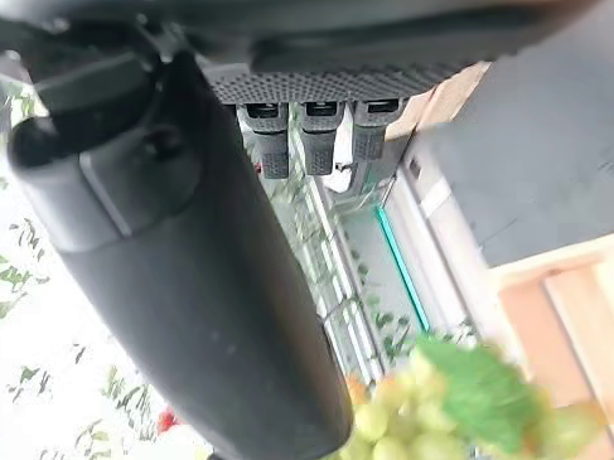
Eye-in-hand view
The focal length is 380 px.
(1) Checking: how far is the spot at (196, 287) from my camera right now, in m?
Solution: 0.060 metres.
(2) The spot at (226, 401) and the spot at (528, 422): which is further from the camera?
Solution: The spot at (528, 422).
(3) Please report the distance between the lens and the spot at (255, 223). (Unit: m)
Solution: 0.066 metres.
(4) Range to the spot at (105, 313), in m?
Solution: 0.062 metres.
